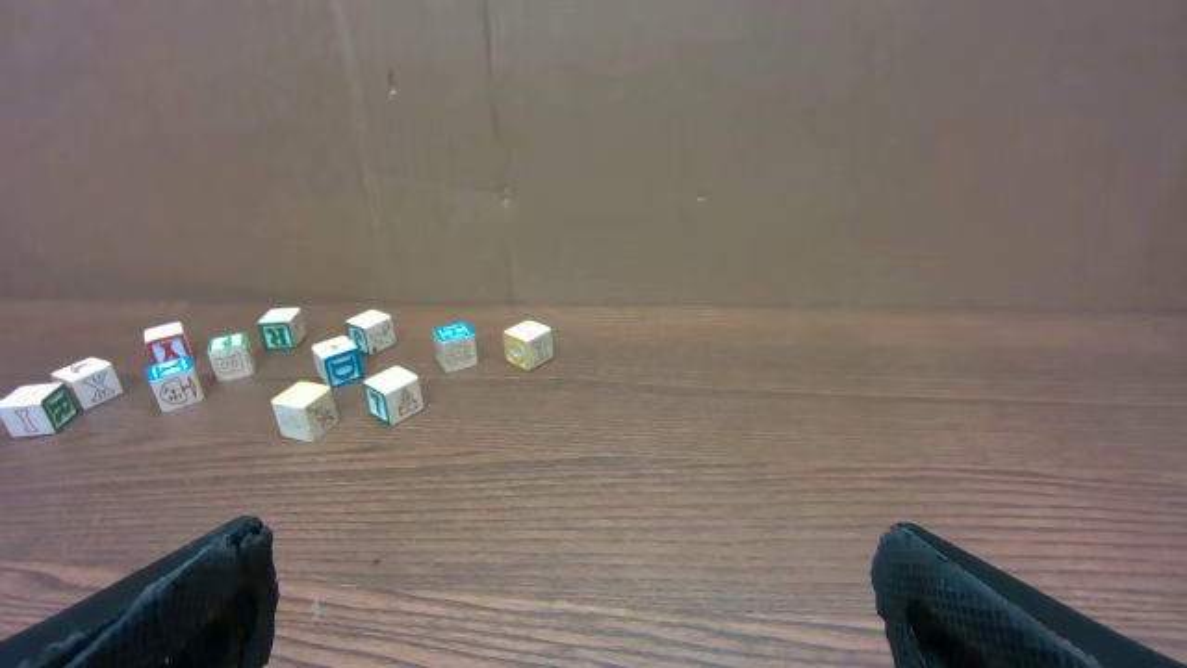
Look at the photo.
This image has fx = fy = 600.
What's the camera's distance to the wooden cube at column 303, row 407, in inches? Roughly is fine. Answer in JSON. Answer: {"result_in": 17}
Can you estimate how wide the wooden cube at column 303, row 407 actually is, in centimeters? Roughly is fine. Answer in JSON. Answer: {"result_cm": 4}
